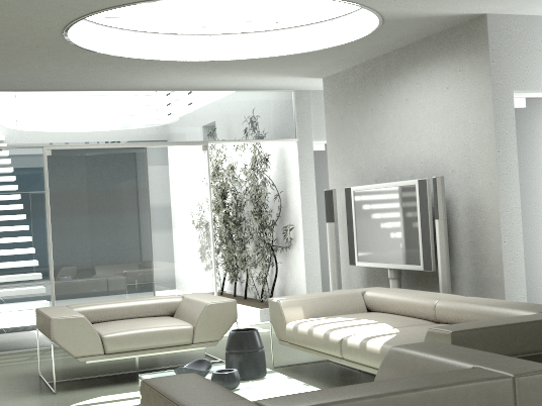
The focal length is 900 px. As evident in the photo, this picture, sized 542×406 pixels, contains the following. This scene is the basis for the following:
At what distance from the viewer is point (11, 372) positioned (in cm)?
804

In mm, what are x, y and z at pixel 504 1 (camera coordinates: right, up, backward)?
(1704, 1475, -6462)

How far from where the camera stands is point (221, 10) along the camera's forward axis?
750 centimetres

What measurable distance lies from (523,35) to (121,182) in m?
4.70

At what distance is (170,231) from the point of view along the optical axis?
32.7 ft

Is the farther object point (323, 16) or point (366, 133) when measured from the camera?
point (366, 133)

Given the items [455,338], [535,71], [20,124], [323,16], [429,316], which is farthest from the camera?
[20,124]

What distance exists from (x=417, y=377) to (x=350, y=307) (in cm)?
373

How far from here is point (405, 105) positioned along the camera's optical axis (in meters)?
8.10

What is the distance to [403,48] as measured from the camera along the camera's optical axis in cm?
808

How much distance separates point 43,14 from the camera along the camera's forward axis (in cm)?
618

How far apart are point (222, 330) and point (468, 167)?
2393 mm

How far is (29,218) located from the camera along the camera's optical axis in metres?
9.48

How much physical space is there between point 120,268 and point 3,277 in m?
1.19

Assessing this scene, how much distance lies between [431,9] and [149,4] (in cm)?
223

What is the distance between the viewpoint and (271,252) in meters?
11.1

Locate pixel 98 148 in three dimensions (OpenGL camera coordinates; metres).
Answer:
(-1.84, 0.58, -9.71)

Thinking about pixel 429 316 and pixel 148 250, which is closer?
pixel 429 316

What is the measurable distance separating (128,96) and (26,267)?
83.5 inches

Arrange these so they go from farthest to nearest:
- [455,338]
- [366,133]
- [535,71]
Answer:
[366,133], [535,71], [455,338]

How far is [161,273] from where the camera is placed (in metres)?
9.91

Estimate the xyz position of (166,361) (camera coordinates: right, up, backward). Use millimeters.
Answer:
(-928, -1409, -8059)
